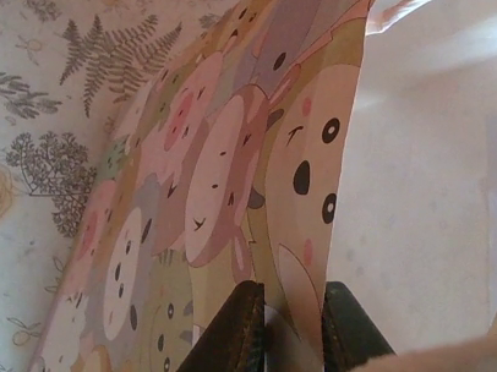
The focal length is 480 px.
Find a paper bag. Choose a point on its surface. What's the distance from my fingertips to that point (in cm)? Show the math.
Where the fingertips would meet: at (290, 302), depth ≈ 9.6 cm
Paper bag: at (220, 191), depth ≈ 14.6 cm
Forward = object depth - fingertip depth = 14.6 - 9.6 = 5.0 cm
Right of the fingertips ≈ -2.0 cm
Down from the fingertips ≈ -1.7 cm
Straight-line distance = √(forward² + right² + down²) = √(5.0² + (-2.0)² + (-1.7)²) = 5.6 cm
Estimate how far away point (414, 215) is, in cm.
22.0
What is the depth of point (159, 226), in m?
0.183
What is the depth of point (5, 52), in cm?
30.7
